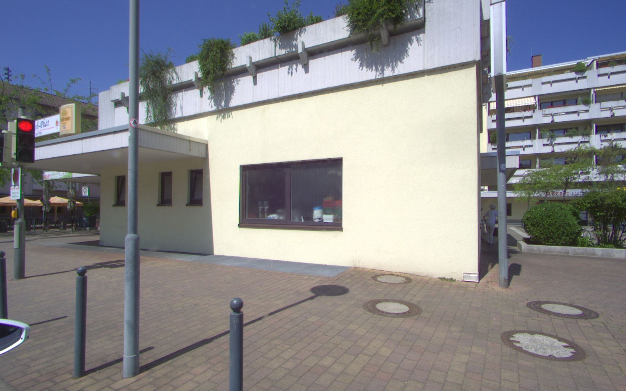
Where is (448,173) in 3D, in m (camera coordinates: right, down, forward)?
(2.56, -0.51, 6.07)

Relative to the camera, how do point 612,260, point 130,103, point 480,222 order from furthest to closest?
point 612,260 → point 480,222 → point 130,103

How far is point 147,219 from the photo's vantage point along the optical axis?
10.2 m

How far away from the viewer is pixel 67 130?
8.60 meters

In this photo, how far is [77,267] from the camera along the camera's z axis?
7131 millimetres

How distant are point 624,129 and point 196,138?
37.2 m

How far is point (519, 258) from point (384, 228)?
5.06 m

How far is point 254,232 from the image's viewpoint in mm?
8192

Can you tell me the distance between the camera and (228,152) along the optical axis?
28.5 ft

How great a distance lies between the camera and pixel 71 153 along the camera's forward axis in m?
8.51

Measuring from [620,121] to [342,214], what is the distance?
116 feet

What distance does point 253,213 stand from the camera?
9154 mm

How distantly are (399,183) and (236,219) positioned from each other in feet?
14.3

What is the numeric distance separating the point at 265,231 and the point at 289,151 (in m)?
1.99

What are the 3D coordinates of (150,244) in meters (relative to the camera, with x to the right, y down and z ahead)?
(-5.14, 1.30, 10.09)

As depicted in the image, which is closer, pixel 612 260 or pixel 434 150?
pixel 434 150

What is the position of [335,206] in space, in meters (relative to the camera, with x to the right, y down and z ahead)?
(0.50, 0.12, 7.32)

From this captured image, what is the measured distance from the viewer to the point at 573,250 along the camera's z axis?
9785 mm

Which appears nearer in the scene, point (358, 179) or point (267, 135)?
point (358, 179)

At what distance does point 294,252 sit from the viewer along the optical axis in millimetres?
7611

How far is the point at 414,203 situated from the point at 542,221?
21.6ft

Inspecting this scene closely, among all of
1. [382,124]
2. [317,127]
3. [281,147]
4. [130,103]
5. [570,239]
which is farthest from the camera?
[570,239]

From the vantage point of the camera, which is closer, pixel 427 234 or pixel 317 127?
pixel 427 234
